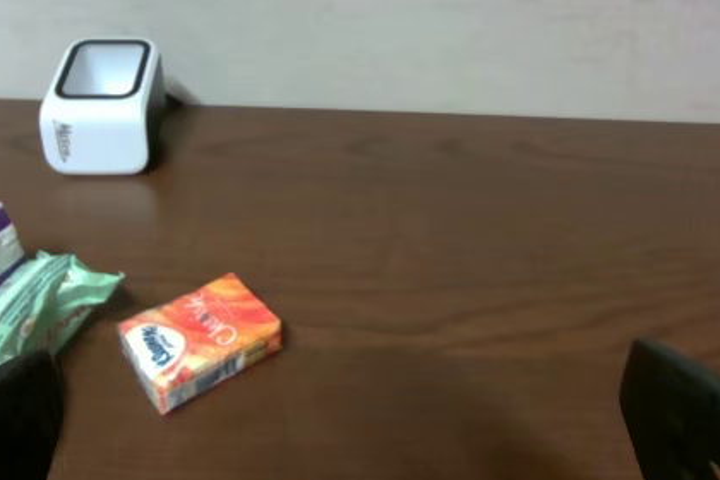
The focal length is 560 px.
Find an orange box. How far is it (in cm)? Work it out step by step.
Position in the image: (194, 340)
Edge pixels: (136, 371), (261, 302)
Apparent size = √((261 − 136)² + (371 − 302)²) = 143 px
Actual size ≈ 7.3 cm
Depth = focal length × actual size ÷ apparent size = 560 × 7.3 ÷ 143 = 28.6 cm
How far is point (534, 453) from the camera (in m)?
0.263
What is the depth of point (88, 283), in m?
0.299
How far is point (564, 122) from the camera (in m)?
0.600
